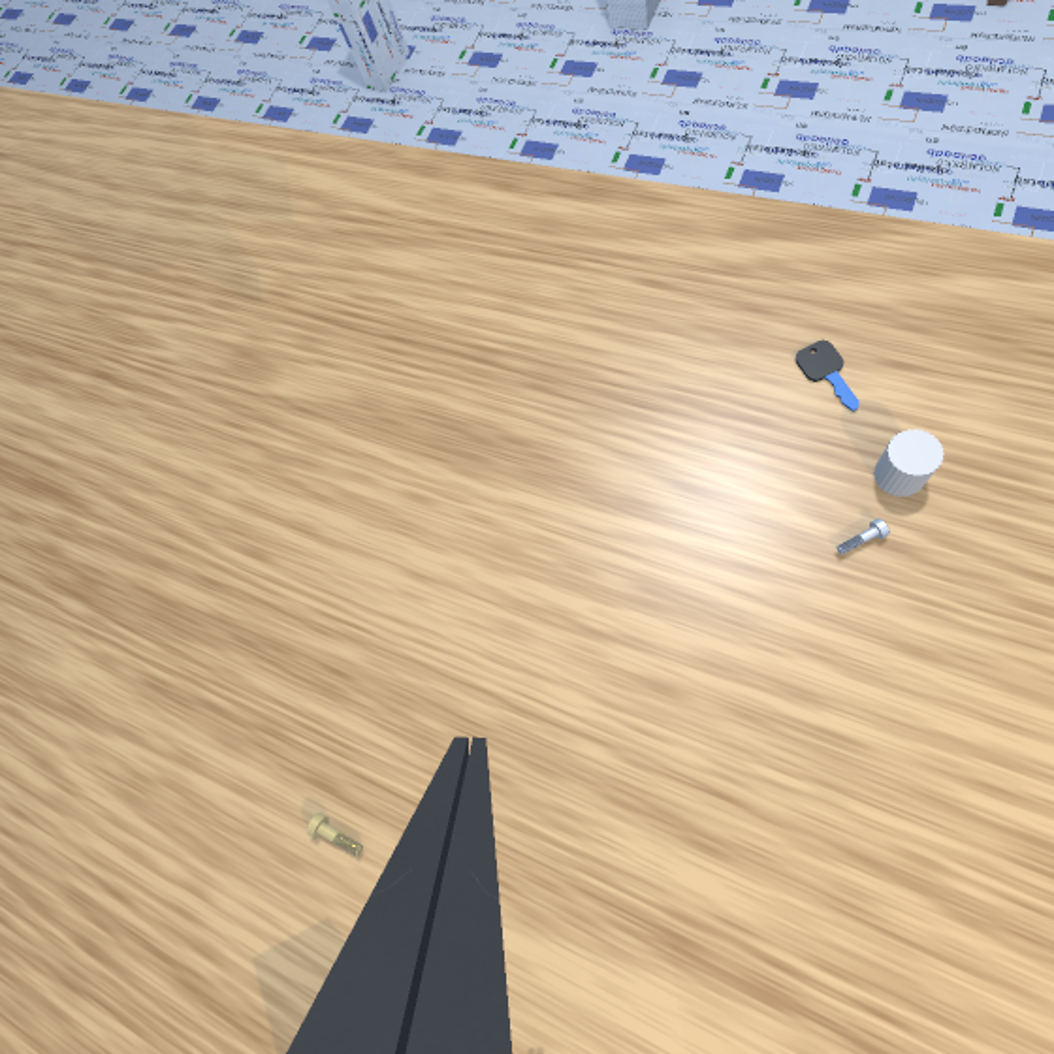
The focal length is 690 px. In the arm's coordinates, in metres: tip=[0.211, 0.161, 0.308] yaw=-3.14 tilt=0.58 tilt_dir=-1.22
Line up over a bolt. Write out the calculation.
Bolt: pixel (332, 834)
Where the gripper would land: (599, 770)
Offset right in the picture ≈ -0.130 m
Offset up in the picture ≈ -0.034 m
Picture right, in the arm's axes = (cos(yaw), sin(yaw)) = (cos(-3.14), sin(-3.14)) = (-1.000, -0.002)
Picture up, in the arm's axes = (-sin(yaw), cos(yaw)) = (0.002, -1.000)
Move = offset right × picture right + offset up × picture up = -0.130 × (-1.000, -0.002) + (-0.034) × (0.002, -1.000) = (0.130, 0.034) m
Target = tip + move = (0.211, 0.161) + (0.130, 0.034) = (0.341, 0.195) m
Distance to move = √(0.130² + 0.034²) = 0.134 m
Lined up to begin with (within 0.02 m)? 0.134 ≥ 0.02, so no
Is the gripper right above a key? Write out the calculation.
Key: pixel (827, 369)
Where the gripper would land: (599, 770)
Offset right in the picture ≈ 0.123 m
Offset up in the picture ≈ 0.208 m
Picture right, in the arm's axes = (cos(yaw), sin(yaw)) = (cos(-3.14), sin(-3.14)) = (-1.000, -0.002)
Picture up, in the arm's axes = (-sin(yaw), cos(yaw)) = (0.002, -1.000)
Move = offset right × picture right + offset up × picture up = 0.123 × (-1.000, -0.002) + 0.208 × (0.002, -1.000) = (-0.123, -0.208) m
Target = tip + move = (0.211, 0.161) + (-0.123, -0.208) = (0.088, -0.047) m
Distance to move = √((-0.123)² + (-0.208)²) = 0.242 m
Lined up (within 0.02 m)? 0.242 ≥ 0.02, so no
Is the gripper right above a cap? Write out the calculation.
Cap: pixel (908, 462)
Where the gripper would land: (599, 770)
Offset right in the picture ≈ 0.147 m
Offset up in the picture ≈ 0.141 m
Picture right, in the arm's axes = (cos(yaw), sin(yaw)) = (cos(-3.14), sin(-3.14)) = (-1.000, -0.002)
Picture up, in the arm's axes = (-sin(yaw), cos(yaw)) = (0.002, -1.000)
Move = offset right × picture right + offset up × picture up = 0.147 × (-1.000, -0.002) + 0.141 × (0.002, -1.000) = (-0.147, -0.141) m
Target = tip + move = (0.211, 0.161) + (-0.147, -0.141) = (0.064, 0.020) m
Distance to move = √((-0.147)² + (-0.141)²) = 0.204 m
Lined up (within 0.02 m)? 0.204 ≥ 0.02, so no
